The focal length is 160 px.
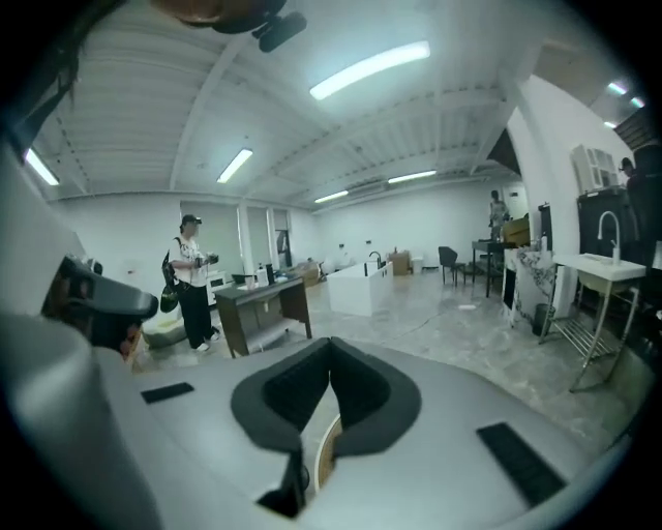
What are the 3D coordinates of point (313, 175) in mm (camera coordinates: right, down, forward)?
(-381, -2152, 3532)

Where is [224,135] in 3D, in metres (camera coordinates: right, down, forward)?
(-1.513, -1.851, 1.616)

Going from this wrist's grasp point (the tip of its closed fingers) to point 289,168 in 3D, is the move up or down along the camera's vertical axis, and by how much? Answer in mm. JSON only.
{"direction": "up", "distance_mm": 1898}

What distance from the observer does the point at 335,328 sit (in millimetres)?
1825

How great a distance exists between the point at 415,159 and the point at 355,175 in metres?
1.47

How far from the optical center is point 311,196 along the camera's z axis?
4459 millimetres

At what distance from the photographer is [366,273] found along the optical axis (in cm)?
199.8

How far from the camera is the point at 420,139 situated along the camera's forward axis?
7.264 feet

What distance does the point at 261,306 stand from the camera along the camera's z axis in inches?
63.19

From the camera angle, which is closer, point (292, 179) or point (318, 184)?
point (292, 179)

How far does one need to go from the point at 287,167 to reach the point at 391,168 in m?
2.31

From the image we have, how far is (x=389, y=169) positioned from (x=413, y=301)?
2910 millimetres

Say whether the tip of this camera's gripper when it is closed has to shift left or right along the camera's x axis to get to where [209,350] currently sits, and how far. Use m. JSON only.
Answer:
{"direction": "left", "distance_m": 1.406}

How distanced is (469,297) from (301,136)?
12.117 feet

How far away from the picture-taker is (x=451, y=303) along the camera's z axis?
188.6 cm

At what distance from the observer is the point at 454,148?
226.3cm

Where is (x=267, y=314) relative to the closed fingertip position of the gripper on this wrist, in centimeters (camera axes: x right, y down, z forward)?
(-70.3, 53.7, 155.6)

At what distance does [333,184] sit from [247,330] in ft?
12.86

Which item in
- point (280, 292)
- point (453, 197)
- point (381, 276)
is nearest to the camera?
point (280, 292)

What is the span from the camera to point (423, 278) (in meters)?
3.37

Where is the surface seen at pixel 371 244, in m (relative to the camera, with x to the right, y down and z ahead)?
(1.368, -0.576, 4.886)

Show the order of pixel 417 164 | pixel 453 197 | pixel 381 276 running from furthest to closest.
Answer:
pixel 453 197, pixel 417 164, pixel 381 276

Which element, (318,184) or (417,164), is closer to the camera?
(417,164)

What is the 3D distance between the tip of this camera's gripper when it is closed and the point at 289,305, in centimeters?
176.4

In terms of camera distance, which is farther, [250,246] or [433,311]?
[250,246]

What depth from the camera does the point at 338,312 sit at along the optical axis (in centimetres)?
230.9

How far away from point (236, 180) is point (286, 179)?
1.18 meters
